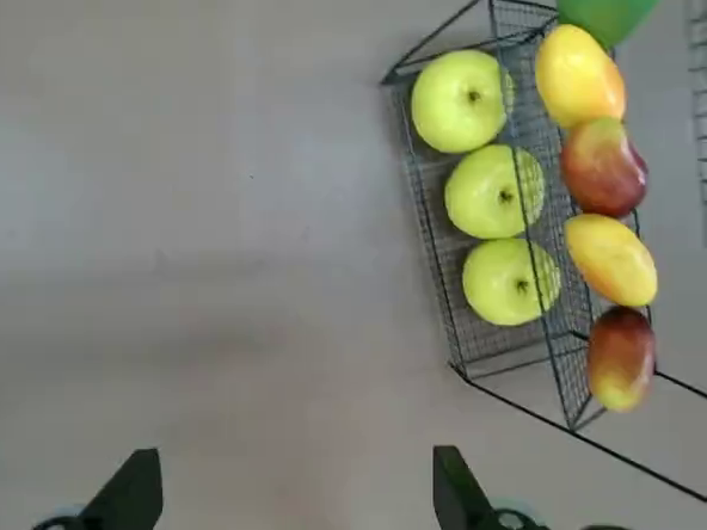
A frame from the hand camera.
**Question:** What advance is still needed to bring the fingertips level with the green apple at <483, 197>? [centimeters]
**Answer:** Estimated 38.3 centimeters.

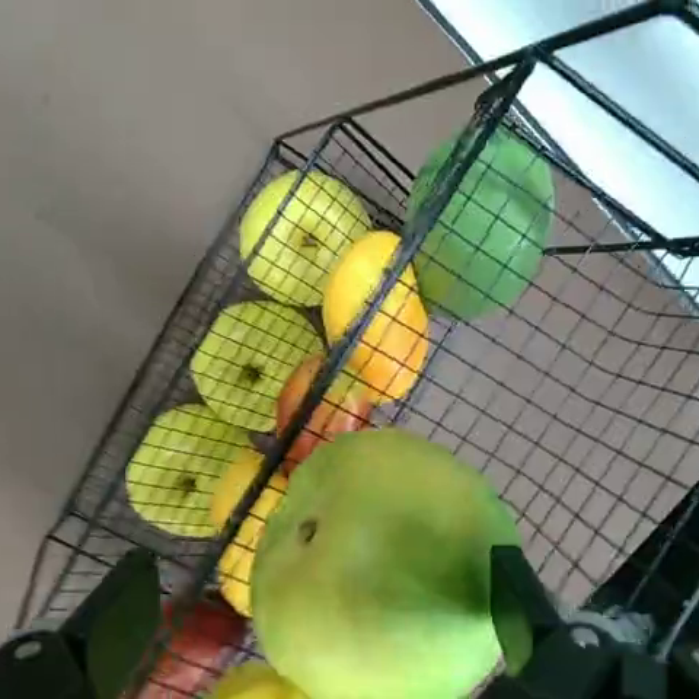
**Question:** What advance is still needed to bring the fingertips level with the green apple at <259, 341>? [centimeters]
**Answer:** Estimated 30.2 centimeters.

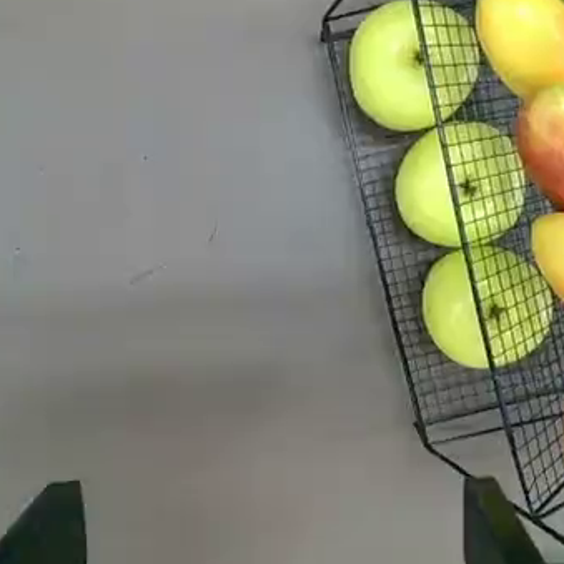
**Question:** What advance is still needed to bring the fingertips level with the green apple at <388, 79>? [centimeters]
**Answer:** Estimated 39.9 centimeters.

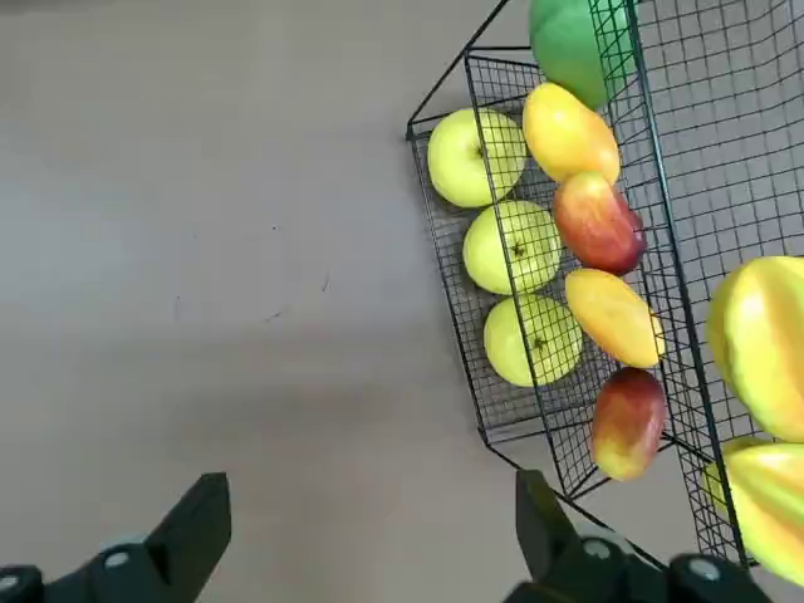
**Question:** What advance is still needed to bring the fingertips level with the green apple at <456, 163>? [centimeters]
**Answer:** Estimated 39.9 centimeters.

